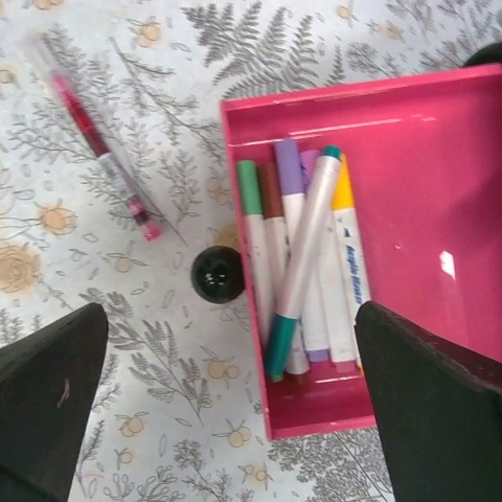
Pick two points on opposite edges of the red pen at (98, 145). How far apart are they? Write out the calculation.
Physical span: about 14.2 cm
Opposite edges: (29, 39), (158, 236)
Span in pixels = sqrt((158 - 29)^2 + (236 - 39)^2) = 235 px
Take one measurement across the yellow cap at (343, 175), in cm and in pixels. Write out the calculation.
Physical span: about 2.9 cm
Opposite edges: (343, 154), (343, 208)
Span in pixels = 208 - 154 = 54 px
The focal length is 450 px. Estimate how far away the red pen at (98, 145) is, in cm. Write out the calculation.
Depth = focal length * physical span / span in pixels = 450 * 14.2 / 235 = 27.2 cm
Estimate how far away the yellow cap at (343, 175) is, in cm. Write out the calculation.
Depth = focal length * physical span / span in pixels = 450 * 2.9 / 54 = 24.2 cm
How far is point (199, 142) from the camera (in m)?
0.29
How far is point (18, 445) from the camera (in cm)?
8.8
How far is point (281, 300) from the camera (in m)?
0.24
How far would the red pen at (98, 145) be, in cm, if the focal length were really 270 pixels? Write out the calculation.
Depth = focal length * physical span / span in pixels = 270 * 14.2 / 235 = 16.3 cm
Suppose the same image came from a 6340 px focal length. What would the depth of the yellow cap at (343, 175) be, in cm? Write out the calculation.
Depth = focal length * physical span / span in pixels = 6340 * 2.9 / 54 = 340.5 cm
